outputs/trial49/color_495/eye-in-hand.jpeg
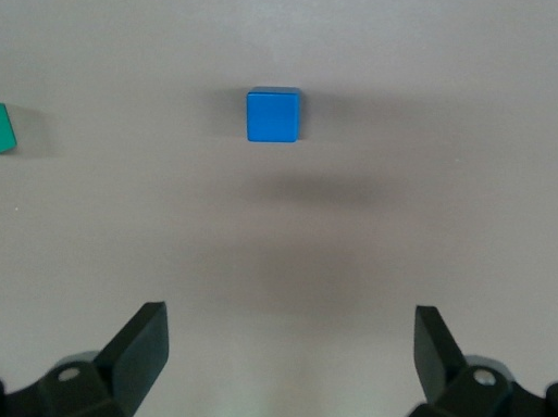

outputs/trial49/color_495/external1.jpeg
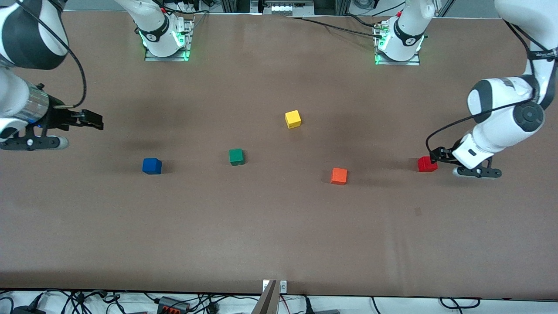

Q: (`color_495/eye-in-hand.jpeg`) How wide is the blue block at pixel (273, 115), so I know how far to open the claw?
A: 5 centimeters
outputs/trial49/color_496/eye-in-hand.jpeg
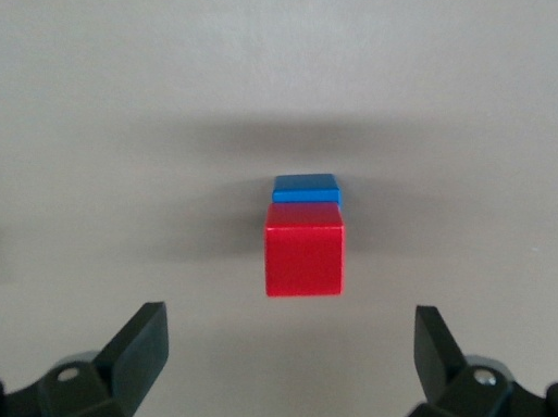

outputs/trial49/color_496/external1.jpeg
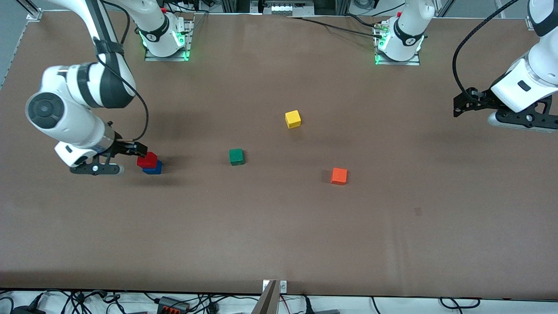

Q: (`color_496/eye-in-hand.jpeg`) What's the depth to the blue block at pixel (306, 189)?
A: 31 centimeters
